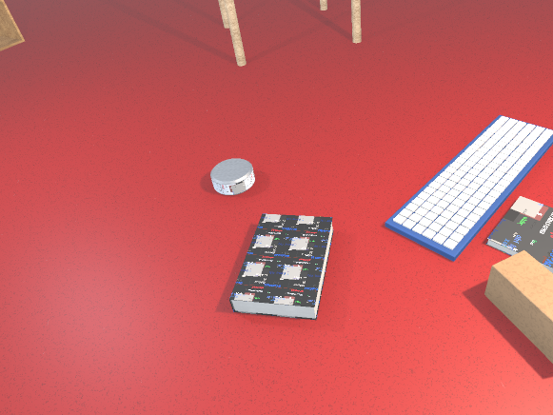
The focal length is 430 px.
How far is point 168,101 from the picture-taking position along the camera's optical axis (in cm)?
122.6

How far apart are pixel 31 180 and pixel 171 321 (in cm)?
57.2

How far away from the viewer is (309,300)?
23.97 inches

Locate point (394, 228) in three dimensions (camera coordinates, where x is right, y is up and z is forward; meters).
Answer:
(0.200, -0.036, 0.719)

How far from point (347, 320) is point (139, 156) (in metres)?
0.649

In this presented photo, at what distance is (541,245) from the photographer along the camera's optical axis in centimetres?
63.7

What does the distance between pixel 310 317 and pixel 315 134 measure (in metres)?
0.494

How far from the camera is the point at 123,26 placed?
5.958 feet

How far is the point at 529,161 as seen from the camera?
0.788 metres

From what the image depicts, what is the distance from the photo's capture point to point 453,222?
27.43 inches

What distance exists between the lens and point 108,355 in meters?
0.633

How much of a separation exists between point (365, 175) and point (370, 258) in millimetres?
219

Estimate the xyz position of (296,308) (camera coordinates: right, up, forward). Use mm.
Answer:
(29, -144, 615)

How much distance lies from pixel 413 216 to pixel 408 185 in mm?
108

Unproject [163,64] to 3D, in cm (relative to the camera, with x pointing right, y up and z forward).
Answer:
(-36.6, 46.8, 144.2)

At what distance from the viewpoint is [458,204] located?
727 millimetres

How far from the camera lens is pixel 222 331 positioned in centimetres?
63.1
